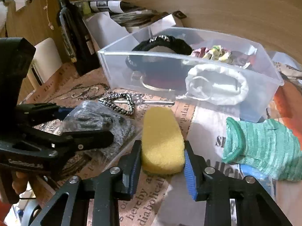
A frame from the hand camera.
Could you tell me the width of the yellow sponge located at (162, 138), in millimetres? ~36 millimetres.
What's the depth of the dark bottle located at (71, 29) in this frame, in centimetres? ~24.2 centimetres.
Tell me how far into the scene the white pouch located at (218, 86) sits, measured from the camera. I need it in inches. ~5.9 inches.
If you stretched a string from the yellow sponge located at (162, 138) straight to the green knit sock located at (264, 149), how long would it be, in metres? ~0.105 metres.
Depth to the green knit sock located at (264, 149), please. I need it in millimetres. ~106 millimetres.
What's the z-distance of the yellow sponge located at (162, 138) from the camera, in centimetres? ~11.4 centimetres.
